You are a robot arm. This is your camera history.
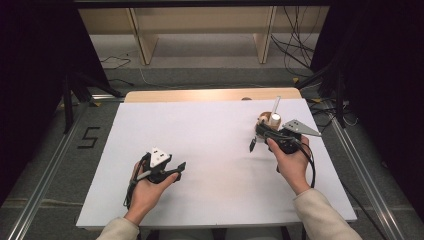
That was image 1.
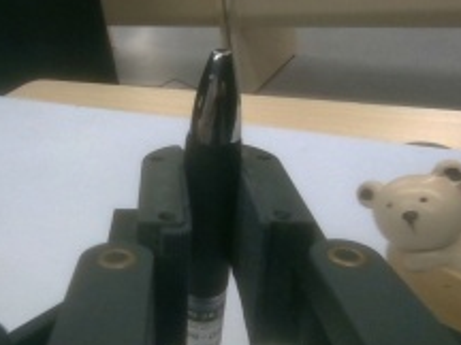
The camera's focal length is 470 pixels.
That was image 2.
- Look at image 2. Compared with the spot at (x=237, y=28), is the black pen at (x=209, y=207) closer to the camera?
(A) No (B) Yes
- B
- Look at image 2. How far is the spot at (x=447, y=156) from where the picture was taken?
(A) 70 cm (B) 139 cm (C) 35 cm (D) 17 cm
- C
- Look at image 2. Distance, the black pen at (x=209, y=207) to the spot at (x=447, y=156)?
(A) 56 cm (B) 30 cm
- B
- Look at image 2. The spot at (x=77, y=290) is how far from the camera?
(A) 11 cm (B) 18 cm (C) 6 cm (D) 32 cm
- C
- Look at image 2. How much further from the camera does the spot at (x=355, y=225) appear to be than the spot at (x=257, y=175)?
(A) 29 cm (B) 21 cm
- B
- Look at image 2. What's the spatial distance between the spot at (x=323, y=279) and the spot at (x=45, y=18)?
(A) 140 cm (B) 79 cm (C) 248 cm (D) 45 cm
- A
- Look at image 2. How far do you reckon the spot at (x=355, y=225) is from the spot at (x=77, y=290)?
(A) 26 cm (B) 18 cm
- A
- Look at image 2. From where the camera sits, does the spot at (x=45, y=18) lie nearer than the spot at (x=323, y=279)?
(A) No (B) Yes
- A
